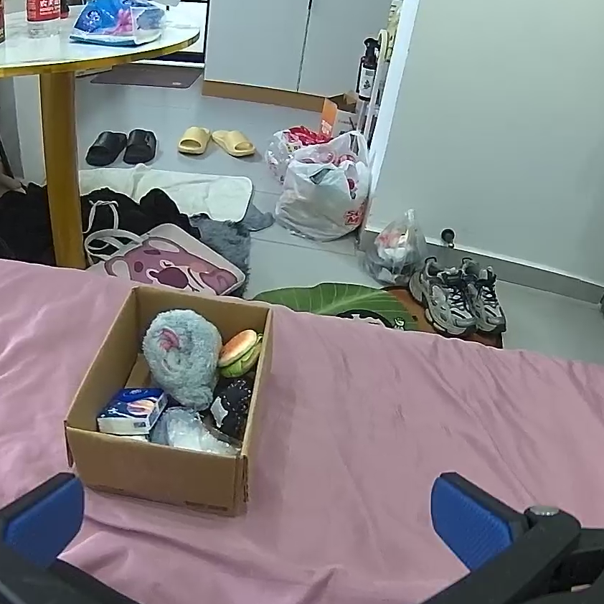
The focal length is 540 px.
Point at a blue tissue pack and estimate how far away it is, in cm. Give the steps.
Location: (133, 410)
Edge pixels: (102, 410), (162, 413)
Apparent span = √((162 − 102)² + (413 − 410)²) = 60 px
Actual span ≈ 5.8 cm
Distance = focal length × actual span ÷ apparent span = 540 × 5.8 ÷ 60 = 52.2 cm
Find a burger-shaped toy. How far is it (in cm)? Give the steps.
Location: (242, 351)
Edge pixels: (231, 377), (247, 329)
Apparent span = √((247 − 231)² + (377 − 329)²) = 51 px
Actual span ≈ 5.1 cm
Distance = focal length × actual span ÷ apparent span = 540 × 5.1 ÷ 51 = 54.0 cm
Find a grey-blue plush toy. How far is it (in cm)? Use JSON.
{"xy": [179, 356], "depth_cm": 54.0}
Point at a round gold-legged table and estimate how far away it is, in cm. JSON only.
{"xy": [57, 52], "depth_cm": 70.6}
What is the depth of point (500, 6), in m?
1.06
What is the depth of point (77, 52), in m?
0.71
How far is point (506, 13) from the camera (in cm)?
107.1
